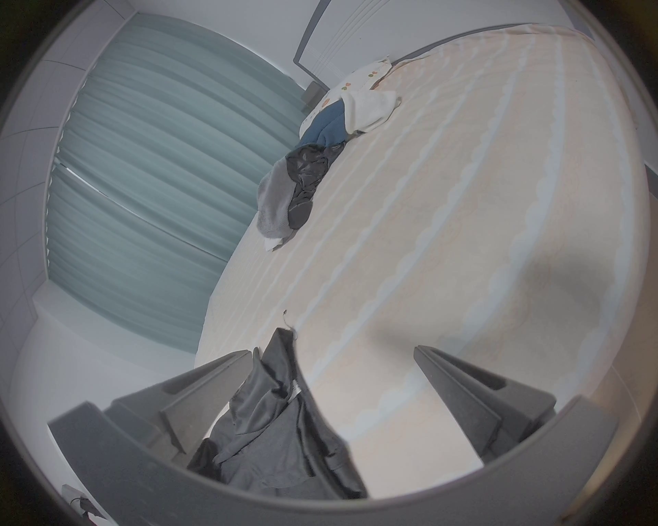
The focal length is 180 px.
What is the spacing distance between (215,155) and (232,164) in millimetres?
163

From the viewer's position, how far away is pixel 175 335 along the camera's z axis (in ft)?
5.702

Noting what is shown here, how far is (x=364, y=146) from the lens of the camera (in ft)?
1.102

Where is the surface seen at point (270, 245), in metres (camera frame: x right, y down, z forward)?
(-0.145, -0.045, 0.434)

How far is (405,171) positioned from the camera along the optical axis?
205 millimetres

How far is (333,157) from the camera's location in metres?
0.435

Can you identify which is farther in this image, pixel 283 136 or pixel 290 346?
pixel 283 136

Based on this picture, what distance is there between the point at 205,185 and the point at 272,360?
1.580 m

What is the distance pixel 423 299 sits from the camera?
12.9 centimetres

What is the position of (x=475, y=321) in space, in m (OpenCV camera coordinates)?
(0.096, 0.038, 0.093)

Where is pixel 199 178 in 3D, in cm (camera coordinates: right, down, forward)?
(-106.2, -69.6, 117.3)

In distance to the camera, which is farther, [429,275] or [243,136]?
[243,136]

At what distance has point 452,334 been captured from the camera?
10.1 cm

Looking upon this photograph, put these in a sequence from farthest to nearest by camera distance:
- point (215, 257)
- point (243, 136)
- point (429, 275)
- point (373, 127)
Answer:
1. point (215, 257)
2. point (243, 136)
3. point (373, 127)
4. point (429, 275)

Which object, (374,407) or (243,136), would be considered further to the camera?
(243,136)

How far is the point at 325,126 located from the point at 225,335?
695mm

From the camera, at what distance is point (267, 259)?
1.576ft

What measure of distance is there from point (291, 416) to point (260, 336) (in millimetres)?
184

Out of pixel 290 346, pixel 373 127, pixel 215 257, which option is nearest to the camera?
pixel 290 346

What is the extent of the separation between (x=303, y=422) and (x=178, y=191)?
1759 mm

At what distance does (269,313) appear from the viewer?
1.060 feet

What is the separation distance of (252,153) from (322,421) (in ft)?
5.409

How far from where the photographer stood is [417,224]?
0.163 meters
